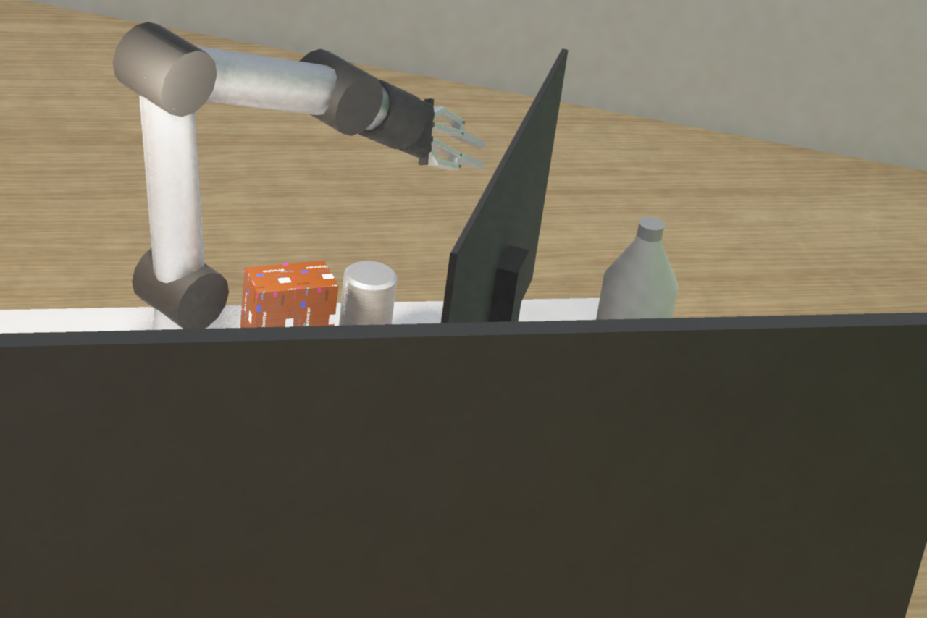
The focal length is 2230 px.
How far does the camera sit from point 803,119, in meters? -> The depth is 5.21 metres.
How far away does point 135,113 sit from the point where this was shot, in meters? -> Roughly 5.00 metres from the viewpoint.
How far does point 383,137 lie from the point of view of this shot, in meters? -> Its depth is about 2.77 metres.
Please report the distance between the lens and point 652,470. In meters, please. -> Roughly 1.99 metres from the viewpoint.
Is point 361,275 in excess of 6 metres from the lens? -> no
